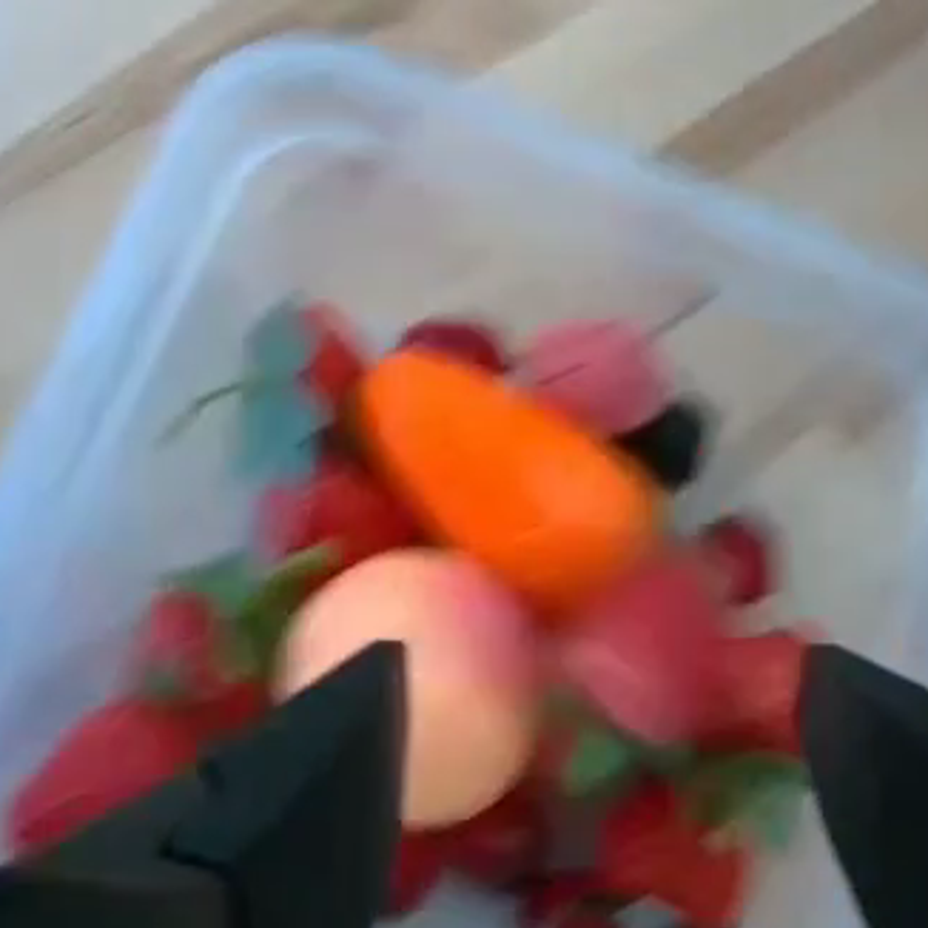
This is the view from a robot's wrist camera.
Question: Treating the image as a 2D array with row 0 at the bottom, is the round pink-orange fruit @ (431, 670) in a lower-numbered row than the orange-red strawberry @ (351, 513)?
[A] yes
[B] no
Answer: [A] yes

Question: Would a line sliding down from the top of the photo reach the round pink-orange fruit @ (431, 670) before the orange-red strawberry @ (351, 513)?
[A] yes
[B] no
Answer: [B] no

